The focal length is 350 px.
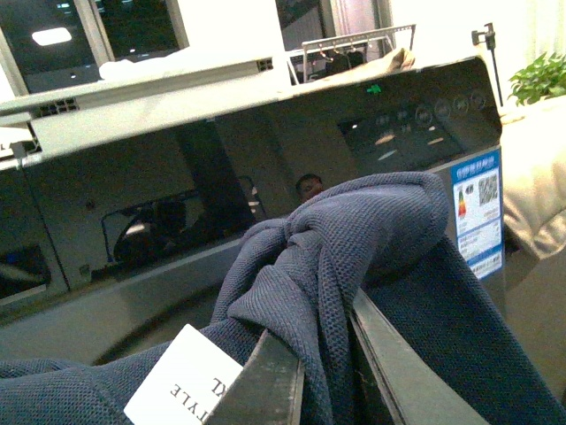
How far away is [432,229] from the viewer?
102 mm

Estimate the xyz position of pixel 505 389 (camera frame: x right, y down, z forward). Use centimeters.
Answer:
(7.0, 5.4, 11.0)

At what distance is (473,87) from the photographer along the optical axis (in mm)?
339

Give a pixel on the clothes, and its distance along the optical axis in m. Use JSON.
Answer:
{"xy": [326, 256], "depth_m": 0.080}

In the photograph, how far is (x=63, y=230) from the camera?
0.22 metres

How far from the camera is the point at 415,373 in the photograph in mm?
63

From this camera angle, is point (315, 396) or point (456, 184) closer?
point (315, 396)

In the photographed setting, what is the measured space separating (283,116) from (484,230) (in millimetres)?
255

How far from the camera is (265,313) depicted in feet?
0.24

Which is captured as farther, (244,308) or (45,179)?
(45,179)

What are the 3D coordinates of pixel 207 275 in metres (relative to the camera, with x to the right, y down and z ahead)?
(-0.054, 0.042, 0.254)

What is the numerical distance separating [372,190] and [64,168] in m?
0.20

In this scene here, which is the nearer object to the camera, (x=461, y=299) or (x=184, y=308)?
(x=461, y=299)

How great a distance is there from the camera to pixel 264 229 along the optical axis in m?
0.12

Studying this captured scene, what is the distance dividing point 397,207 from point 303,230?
0.085ft

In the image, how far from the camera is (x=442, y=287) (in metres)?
0.11

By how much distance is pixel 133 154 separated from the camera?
232 millimetres

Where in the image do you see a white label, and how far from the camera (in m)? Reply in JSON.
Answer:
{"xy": [181, 381], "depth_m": 0.083}

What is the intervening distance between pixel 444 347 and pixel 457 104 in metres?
0.29
